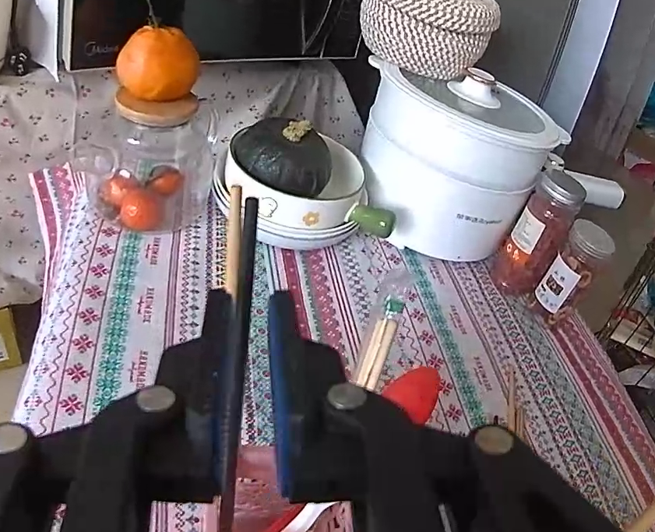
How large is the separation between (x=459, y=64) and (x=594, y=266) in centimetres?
26.9

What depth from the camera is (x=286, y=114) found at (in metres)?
0.72

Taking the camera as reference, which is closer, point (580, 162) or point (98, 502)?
point (98, 502)

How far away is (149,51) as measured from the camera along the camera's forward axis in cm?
36.5

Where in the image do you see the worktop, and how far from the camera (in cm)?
(542, 364), 47.0 cm

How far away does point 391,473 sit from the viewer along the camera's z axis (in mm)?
68

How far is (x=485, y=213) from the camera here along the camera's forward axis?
50.0 centimetres

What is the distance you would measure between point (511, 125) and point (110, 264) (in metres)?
0.43

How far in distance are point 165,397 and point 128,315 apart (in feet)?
1.06

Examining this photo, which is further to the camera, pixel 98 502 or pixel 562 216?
pixel 562 216

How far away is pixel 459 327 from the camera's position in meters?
0.48

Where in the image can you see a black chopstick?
(241, 318)

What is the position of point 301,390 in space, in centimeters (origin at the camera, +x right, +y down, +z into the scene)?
(-0.4, 2.3, 8.7)

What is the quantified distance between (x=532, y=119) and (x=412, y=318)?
0.27m

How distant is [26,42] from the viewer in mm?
446

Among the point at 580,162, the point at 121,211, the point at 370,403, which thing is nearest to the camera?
the point at 370,403

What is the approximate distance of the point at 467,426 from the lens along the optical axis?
39.1cm

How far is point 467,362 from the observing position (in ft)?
1.47

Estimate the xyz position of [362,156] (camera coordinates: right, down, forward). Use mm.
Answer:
(43, -129, 557)
